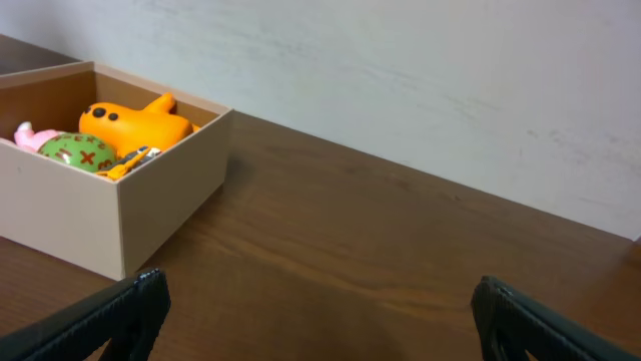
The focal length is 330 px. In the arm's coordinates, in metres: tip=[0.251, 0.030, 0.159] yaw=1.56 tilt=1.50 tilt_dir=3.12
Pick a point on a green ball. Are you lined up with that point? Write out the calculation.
Green ball: at (78, 149)
Spot straight below the gripper: below the picture
Error right in the picture ≈ -0.194 m
Error up in the picture ≈ 0.184 m
Picture right, in the arm's axes = (cos(yaw), sin(yaw)) = (cos(1.56), sin(1.56)) = (0.011, 1.000)
Picture up, in the arm's axes = (-sin(yaw), cos(yaw)) = (-1.000, 0.011)
Move = error right × picture right + error up × picture up = -0.194 × (0.011, 1.000) + 0.184 × (-1.000, 0.011) = (-0.186, -0.192) m
New position = tip + move = (0.251, 0.030) + (-0.186, -0.192) = (0.065, -0.162) m
Length of the move = √((-0.186)² + (-0.192)²) = 0.267 m
Lined up (within 0.02 m)? 0.267 ≥ 0.02, so no
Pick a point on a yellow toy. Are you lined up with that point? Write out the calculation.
Yellow toy: at (130, 128)
Spot straight below the gripper: below the picture
Error right in the picture ≈ -0.185 m
Error up in the picture ≈ 0.253 m
Picture right, in the arm's axes = (cos(yaw), sin(yaw)) = (cos(1.56), sin(1.56)) = (0.011, 1.000)
Picture up, in the arm's axes = (-sin(yaw), cos(yaw)) = (-1.000, 0.011)
Move = error right × picture right + error up × picture up = -0.185 × (0.011, 1.000) + 0.253 × (-1.000, 0.011) = (-0.255, -0.182) m
New position = tip + move = (0.251, 0.030) + (-0.255, -0.182) = (-0.004, -0.152) m
Length of the move = √((-0.255)² + (-0.182)²) = 0.313 m
Lined up (within 0.02 m)? 0.313 ≥ 0.02, so no
